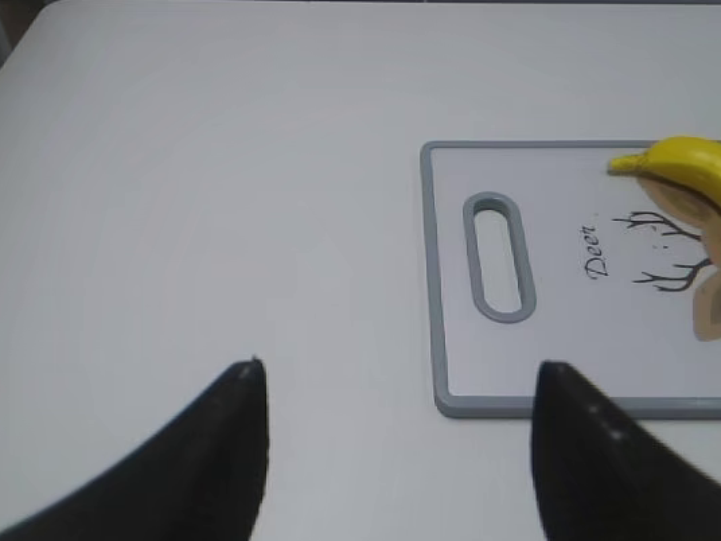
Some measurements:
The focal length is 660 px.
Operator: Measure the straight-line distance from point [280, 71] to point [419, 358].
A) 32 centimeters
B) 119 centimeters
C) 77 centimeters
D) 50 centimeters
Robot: A
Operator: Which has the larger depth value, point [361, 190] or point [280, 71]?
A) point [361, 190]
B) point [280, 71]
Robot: B
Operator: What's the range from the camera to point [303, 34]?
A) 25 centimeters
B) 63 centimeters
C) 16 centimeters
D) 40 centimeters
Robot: B
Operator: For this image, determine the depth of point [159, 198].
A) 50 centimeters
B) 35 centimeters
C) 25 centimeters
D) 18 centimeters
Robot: A
